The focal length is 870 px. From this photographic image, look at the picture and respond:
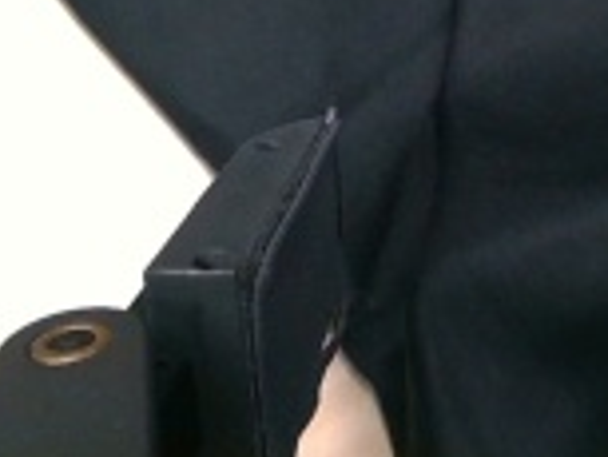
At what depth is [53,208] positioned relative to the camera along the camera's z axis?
0.168m

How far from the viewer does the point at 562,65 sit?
0.143 m

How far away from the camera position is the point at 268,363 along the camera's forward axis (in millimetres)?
79

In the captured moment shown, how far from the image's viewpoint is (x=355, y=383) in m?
0.139

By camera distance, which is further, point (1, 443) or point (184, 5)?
point (184, 5)

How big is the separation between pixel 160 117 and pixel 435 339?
0.069 meters

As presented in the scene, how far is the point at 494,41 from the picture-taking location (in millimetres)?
148

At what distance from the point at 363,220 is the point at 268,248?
2.61 inches

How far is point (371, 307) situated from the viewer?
0.460 ft

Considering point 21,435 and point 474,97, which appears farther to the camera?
point 474,97

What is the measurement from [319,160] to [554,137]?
0.200 ft

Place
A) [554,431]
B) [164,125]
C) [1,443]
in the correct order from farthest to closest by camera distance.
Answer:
[164,125], [554,431], [1,443]

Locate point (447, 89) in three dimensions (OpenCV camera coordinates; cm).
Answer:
(2.4, -2.4, 14.6)

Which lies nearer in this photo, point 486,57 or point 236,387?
point 236,387

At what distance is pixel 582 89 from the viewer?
0.141 meters

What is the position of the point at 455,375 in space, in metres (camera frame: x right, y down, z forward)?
(0.023, 0.022, 0.133)

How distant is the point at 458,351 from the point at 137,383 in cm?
7.5

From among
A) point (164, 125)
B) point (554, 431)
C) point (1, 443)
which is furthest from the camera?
point (164, 125)

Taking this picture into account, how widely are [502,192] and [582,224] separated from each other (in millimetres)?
15

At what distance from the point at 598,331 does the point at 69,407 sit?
83 millimetres

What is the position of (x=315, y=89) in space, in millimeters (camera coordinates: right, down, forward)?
(2, -24, 152)

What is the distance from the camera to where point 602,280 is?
12.6cm

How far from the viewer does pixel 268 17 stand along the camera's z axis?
163 mm
